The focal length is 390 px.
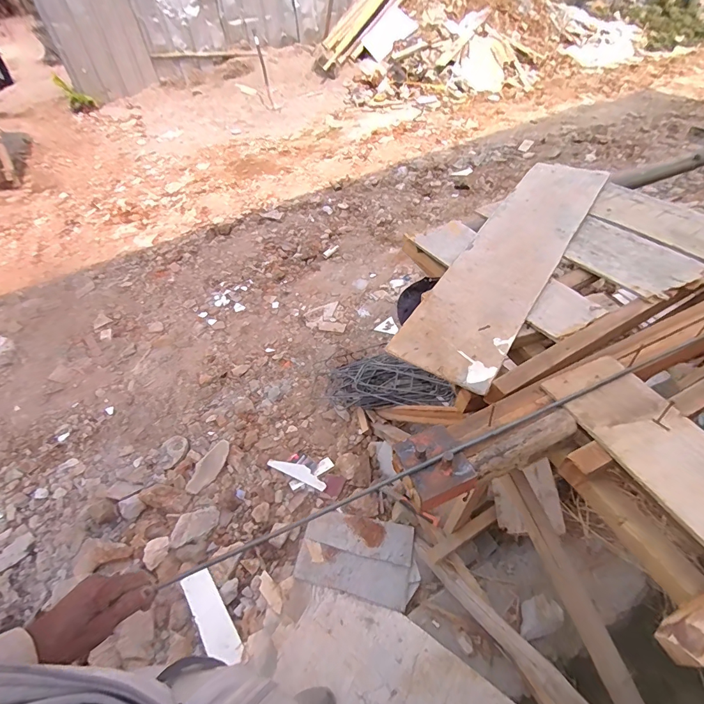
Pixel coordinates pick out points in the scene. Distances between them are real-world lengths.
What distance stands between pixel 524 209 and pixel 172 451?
1.606 m

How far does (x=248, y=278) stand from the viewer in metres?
2.610

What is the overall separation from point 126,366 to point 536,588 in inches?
82.08

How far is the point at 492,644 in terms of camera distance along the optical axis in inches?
48.14

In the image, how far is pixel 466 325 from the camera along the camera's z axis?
78.5 centimetres

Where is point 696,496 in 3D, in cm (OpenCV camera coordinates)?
(46.0, 19.4, 52.6)

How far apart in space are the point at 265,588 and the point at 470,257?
127.5cm

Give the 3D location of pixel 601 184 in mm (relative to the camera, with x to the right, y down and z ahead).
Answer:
(701, -471, 1105)

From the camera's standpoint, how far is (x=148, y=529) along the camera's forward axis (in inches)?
58.38

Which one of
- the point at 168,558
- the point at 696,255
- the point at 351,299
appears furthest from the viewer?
the point at 351,299

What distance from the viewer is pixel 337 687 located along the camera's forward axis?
1175 mm

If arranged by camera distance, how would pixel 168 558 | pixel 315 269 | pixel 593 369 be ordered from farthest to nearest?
pixel 315 269, pixel 168 558, pixel 593 369

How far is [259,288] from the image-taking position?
2.523 meters

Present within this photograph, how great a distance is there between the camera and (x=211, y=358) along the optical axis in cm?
208.7

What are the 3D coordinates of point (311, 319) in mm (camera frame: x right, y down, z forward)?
(-240, -194, 2321)

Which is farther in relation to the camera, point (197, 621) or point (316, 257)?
point (316, 257)

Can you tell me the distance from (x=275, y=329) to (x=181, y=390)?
608 mm

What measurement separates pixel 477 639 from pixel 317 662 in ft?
1.646

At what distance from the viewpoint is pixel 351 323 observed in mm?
2282

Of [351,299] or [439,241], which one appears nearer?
[439,241]

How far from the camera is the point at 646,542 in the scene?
56.4 centimetres

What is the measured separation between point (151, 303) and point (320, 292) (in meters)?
1.028

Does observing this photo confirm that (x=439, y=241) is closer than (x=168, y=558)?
Yes
